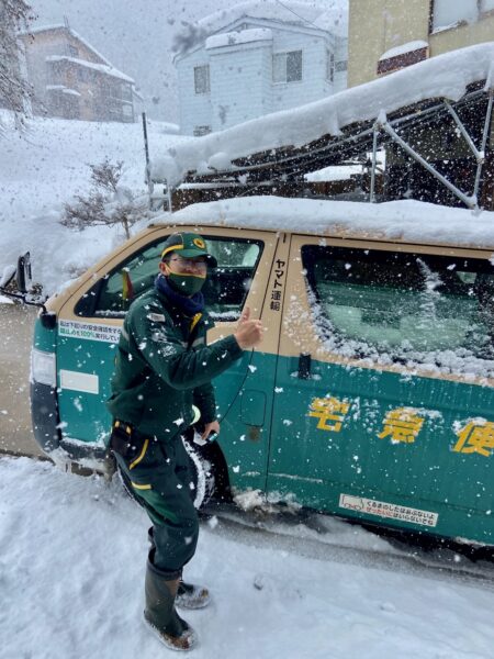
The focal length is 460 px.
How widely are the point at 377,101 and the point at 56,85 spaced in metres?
45.1

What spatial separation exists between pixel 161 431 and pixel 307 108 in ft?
10.4

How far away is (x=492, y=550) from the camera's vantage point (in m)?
2.86

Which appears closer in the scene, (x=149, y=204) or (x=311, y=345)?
(x=311, y=345)

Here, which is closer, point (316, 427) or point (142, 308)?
point (142, 308)

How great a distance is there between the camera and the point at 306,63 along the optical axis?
68.1ft

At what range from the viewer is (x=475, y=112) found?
15.3ft

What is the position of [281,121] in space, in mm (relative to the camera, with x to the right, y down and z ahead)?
(295, -1777, 3893)

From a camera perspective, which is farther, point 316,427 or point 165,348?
point 316,427

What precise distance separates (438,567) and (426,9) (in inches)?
360

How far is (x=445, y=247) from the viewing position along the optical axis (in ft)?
7.83

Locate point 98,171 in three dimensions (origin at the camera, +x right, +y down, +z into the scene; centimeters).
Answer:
(-385, -408, 1180)

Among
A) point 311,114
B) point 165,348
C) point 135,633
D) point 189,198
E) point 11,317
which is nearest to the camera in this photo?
point 165,348

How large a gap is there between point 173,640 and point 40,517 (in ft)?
4.17

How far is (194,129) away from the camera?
966 inches

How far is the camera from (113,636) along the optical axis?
215cm

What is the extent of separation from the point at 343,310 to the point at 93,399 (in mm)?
1638

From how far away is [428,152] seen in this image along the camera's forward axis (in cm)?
634

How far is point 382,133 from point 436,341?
2.50m

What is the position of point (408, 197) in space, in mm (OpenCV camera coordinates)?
(2285, -1867, 6430)

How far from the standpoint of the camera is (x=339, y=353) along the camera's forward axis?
251 centimetres

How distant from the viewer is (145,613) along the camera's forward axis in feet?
7.15

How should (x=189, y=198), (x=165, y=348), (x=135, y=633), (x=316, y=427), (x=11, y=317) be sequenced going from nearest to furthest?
(x=165, y=348) → (x=135, y=633) → (x=316, y=427) → (x=189, y=198) → (x=11, y=317)
